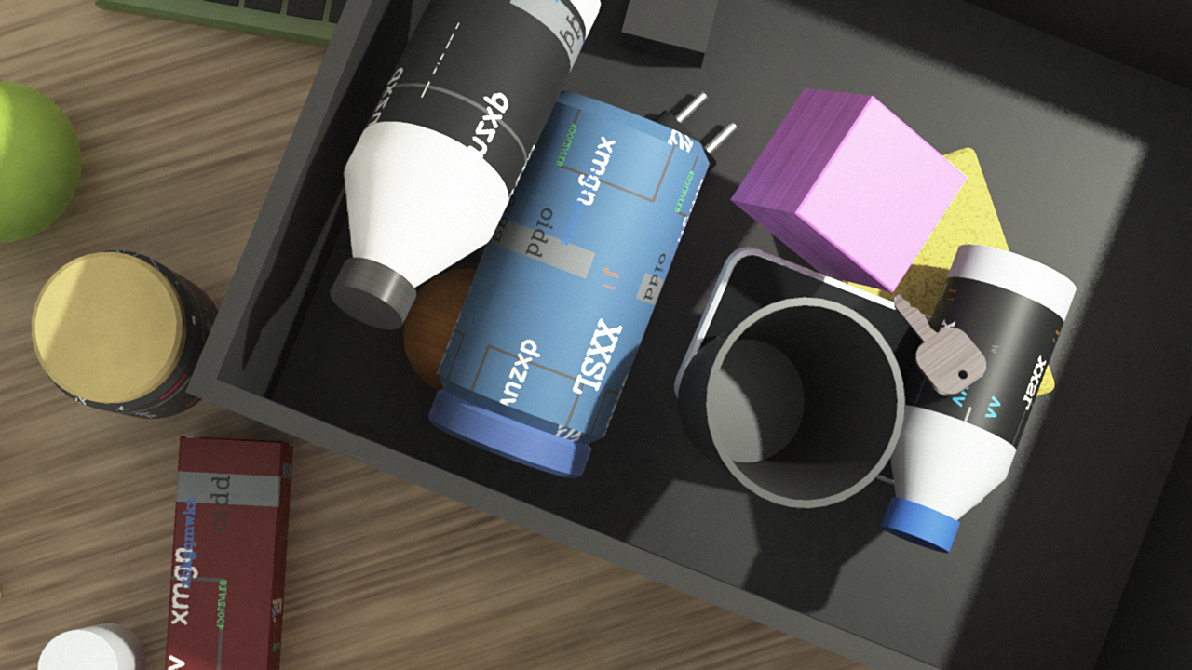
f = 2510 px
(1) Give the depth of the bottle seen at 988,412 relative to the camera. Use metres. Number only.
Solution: 1.022
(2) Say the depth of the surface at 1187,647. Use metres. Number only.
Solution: 0.963
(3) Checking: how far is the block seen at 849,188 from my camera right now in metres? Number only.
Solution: 0.983
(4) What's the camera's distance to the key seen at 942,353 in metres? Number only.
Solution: 1.021
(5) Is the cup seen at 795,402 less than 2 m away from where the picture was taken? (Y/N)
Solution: Y
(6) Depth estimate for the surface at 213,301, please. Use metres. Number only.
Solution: 1.121
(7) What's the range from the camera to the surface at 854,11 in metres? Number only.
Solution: 1.129
